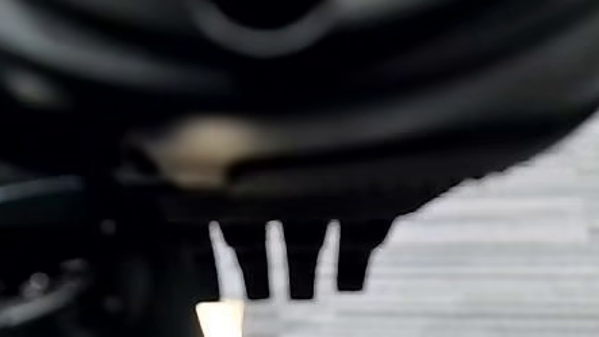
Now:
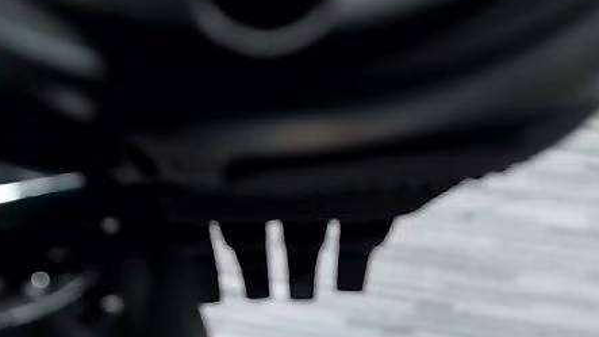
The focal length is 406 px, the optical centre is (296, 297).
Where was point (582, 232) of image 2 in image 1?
hidden
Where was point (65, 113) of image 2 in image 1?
on the gripper
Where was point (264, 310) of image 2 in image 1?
hidden
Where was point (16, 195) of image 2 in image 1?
moved
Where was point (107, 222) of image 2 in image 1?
on the gripper
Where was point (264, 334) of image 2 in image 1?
hidden
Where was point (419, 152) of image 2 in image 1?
on the gripper
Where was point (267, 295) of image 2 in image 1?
on the gripper
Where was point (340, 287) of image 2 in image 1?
on the gripper
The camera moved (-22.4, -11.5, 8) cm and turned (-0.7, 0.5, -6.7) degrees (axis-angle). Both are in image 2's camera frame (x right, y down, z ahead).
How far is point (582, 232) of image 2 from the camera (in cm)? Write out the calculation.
In image 1: hidden, so can't triangulate
Estimated depth ≈ 66.3 cm
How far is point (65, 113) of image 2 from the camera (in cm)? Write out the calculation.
In image 1: it moves with the camera, so can't triangulate
Estimated depth ≈ 5.3 cm
